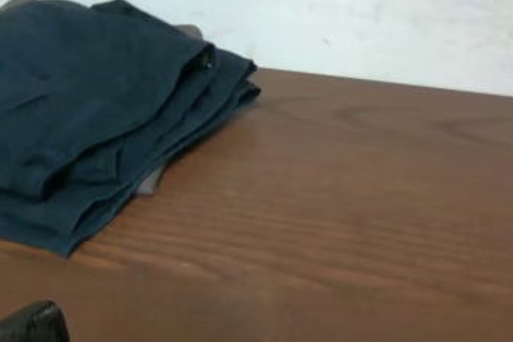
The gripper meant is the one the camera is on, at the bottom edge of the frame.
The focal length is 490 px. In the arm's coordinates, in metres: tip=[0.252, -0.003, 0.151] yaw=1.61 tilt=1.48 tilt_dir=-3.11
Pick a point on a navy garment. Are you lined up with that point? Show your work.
Navy garment: pixel (11, 119)
Going straight down, the gripper lands: below the picture
Error right in the picture ≈ -0.210 m
Error up in the picture ≈ 0.269 m
Picture right, in the arm's axes = (cos(yaw), sin(yaw)) = (cos(1.61), sin(1.61)) = (-0.039, 0.999)
Picture up, in the arm's axes = (-sin(yaw), cos(yaw)) = (-0.999, -0.039)
Move = error right × picture right + error up × picture up = -0.210 × (-0.039, 0.999) + 0.269 × (-0.999, -0.039) = (-0.261, -0.220) m
Target = tip + move = (0.252, -0.003) + (-0.261, -0.220) = (-0.009, -0.223) m
Distance to move = √((-0.261)² + (-0.220)²) = 0.341 m
Lined up (within 0.02 m)? 0.341 ≥ 0.02, so no
